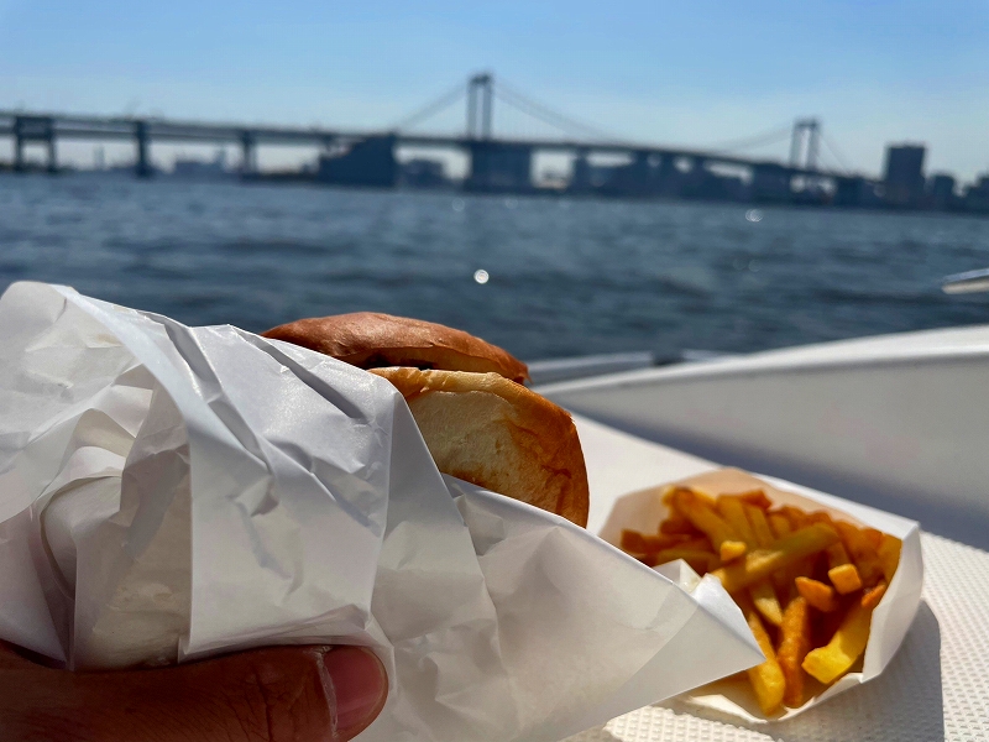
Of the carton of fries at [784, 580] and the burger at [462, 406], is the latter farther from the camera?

no

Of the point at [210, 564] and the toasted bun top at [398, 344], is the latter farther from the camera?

yes

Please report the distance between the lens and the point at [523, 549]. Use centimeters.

The depth is 25.6 centimeters.

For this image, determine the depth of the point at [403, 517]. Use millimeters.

It's about 242 millimeters away.

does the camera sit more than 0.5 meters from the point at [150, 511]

no

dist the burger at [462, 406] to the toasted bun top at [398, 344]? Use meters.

Close to 0.029 meters.

